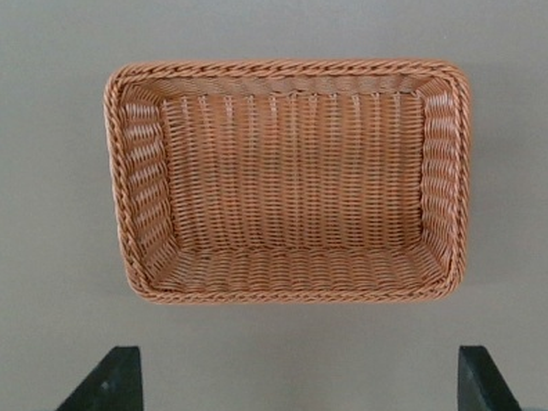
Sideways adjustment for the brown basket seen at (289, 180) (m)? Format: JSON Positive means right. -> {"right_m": -0.039}
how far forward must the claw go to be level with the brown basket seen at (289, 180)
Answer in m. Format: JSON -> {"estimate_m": 0.416}
